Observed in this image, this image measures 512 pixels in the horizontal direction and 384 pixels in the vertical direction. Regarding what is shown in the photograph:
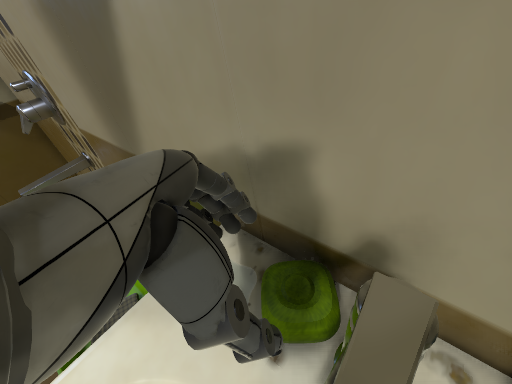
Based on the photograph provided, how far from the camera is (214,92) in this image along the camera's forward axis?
0.204 m

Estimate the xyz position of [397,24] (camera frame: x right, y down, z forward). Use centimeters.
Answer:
(6.2, -7.3, 10.3)

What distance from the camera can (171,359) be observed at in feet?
0.728

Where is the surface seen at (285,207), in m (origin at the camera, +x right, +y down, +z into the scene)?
(0.030, 0.015, 0.237)

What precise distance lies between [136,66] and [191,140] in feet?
0.316

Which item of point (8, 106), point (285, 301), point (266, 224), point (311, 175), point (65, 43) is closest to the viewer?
point (311, 175)

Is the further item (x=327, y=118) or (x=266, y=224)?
(x=266, y=224)

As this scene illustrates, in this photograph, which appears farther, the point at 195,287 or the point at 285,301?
the point at 285,301

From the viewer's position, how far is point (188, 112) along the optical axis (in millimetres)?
248

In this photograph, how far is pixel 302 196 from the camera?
8.30 inches

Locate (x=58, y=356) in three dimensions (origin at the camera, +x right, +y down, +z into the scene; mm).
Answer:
(-44, 36, 52)

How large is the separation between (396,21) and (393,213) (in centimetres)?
11.1

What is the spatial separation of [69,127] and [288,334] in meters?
0.809

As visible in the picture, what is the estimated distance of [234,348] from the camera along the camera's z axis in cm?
10.9

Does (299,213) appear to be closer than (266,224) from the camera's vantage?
Yes

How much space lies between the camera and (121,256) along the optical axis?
0.204 ft

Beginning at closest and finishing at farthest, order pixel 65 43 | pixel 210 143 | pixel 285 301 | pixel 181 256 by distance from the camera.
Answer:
pixel 181 256 → pixel 285 301 → pixel 210 143 → pixel 65 43

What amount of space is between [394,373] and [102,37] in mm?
378

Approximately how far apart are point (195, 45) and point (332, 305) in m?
0.240

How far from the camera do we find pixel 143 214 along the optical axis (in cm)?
7.4

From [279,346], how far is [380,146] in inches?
5.26

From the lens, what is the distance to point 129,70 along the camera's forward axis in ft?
0.900

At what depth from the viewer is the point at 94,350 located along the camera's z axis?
0.239 meters
